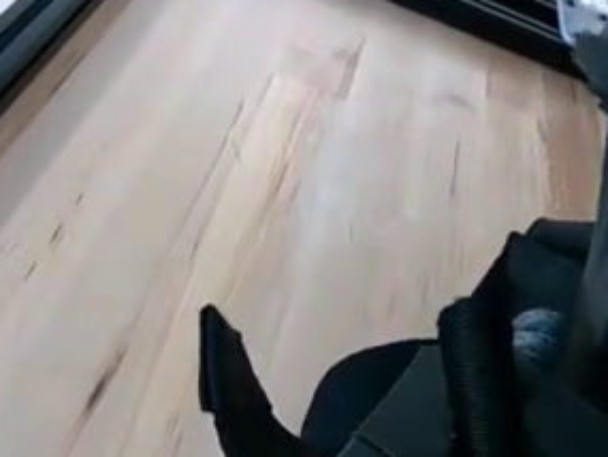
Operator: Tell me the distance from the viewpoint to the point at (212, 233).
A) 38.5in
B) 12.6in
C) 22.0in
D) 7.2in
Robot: B
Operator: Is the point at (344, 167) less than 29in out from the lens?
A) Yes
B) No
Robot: A
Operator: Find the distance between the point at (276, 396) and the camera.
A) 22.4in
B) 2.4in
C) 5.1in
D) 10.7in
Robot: D
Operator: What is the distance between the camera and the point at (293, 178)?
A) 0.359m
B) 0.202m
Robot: A
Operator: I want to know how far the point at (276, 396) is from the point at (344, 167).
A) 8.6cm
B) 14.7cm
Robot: B
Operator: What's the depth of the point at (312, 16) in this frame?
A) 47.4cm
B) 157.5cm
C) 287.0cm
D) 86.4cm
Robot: A
